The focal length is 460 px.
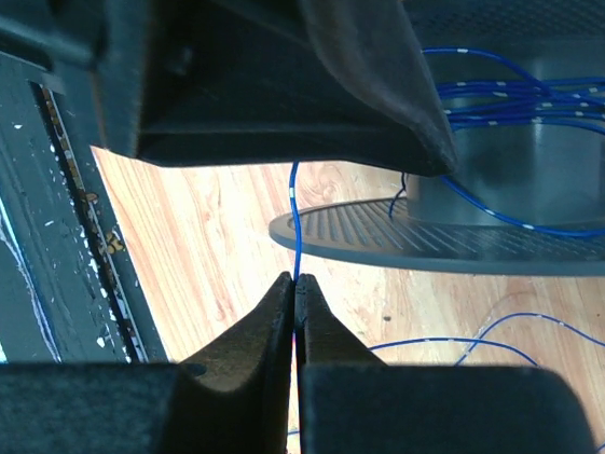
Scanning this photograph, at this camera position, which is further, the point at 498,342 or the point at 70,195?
the point at 70,195

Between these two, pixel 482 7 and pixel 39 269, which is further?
pixel 39 269

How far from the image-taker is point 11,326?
0.400m

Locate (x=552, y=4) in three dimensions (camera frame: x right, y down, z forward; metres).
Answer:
(0.058, -0.051, 0.104)

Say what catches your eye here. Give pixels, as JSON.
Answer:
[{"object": "spool", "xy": [531, 237]}]

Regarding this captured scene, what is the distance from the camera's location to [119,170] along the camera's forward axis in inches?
13.96

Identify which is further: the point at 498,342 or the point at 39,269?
the point at 39,269

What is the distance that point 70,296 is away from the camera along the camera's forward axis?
0.383 meters

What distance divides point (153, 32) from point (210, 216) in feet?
0.979

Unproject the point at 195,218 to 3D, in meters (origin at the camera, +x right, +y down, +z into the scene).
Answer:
(-0.078, -0.006, 0.344)

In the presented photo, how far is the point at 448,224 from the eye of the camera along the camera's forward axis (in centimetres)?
16.3

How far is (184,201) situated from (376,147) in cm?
25.8

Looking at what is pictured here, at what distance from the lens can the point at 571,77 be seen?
0.470ft

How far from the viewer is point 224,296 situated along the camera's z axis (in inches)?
13.69

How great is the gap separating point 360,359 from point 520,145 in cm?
10.8

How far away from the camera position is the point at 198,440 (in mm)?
41

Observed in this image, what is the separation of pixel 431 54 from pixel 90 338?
1.161ft

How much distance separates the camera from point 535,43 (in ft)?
0.445
